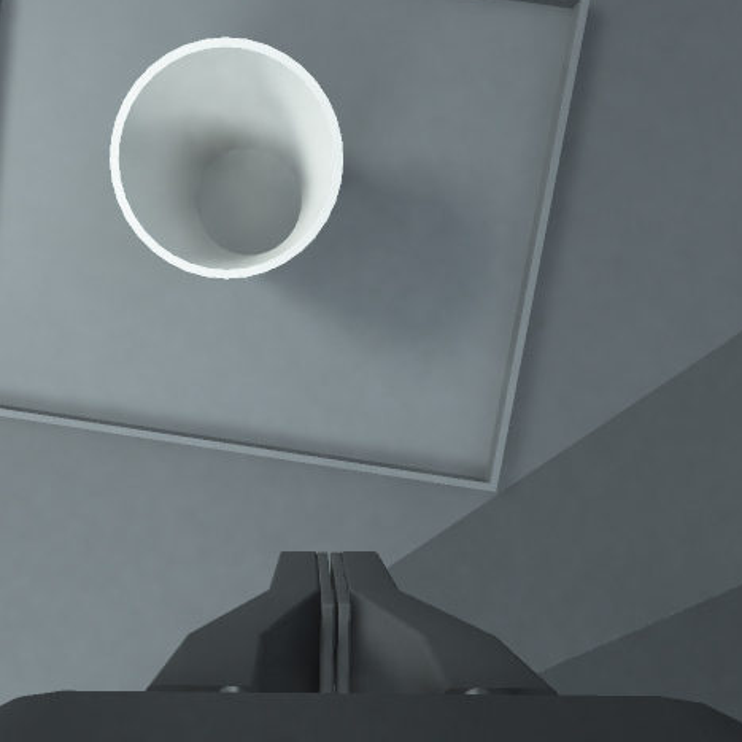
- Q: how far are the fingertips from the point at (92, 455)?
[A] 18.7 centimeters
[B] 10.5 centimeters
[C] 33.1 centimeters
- [A] 18.7 centimeters
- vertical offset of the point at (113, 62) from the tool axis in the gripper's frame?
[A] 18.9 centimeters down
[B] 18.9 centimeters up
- [B] 18.9 centimeters up
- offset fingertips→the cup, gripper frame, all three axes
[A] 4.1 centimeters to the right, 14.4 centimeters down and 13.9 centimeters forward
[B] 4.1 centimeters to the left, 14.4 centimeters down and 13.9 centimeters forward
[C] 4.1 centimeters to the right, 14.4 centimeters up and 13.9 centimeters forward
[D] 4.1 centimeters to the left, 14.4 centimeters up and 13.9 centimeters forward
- [D] 4.1 centimeters to the left, 14.4 centimeters up and 13.9 centimeters forward
